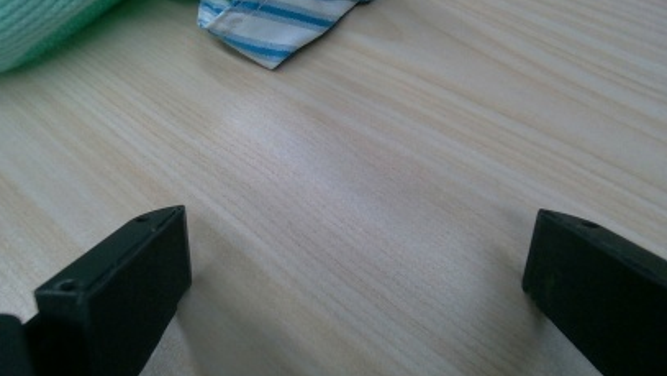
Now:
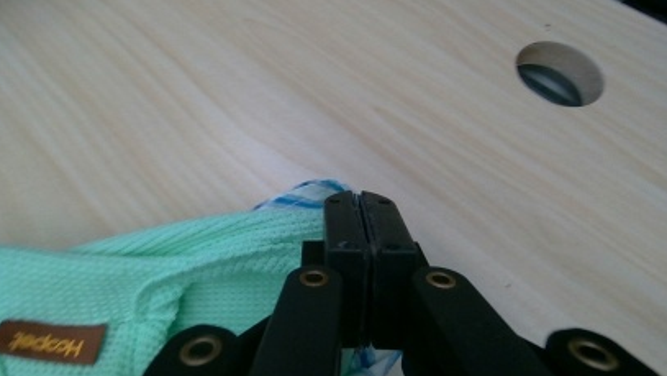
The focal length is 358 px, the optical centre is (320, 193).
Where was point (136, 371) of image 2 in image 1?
out of view
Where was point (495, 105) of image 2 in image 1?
out of view
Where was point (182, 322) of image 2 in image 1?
out of view
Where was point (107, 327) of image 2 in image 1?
out of view
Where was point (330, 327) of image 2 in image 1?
on the gripper
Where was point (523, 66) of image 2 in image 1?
out of view
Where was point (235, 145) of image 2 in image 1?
out of view
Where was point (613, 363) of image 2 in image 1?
on the gripper
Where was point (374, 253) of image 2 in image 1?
on the gripper
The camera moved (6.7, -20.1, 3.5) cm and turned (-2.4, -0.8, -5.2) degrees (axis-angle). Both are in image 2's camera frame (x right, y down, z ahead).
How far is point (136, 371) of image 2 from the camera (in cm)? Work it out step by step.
In image 1: out of view, so can't triangulate
Estimated depth ≈ 11.0 cm
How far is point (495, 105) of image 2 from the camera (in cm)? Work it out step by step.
In image 1: out of view, so can't triangulate
Estimated depth ≈ 19.2 cm
